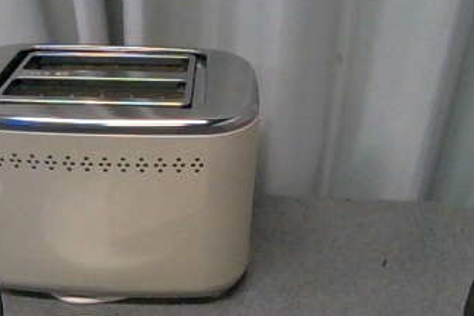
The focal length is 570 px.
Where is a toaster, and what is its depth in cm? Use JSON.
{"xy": [105, 160], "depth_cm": 40.9}
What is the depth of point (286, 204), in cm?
62.8
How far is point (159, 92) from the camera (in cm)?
43.3
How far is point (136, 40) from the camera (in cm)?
58.2
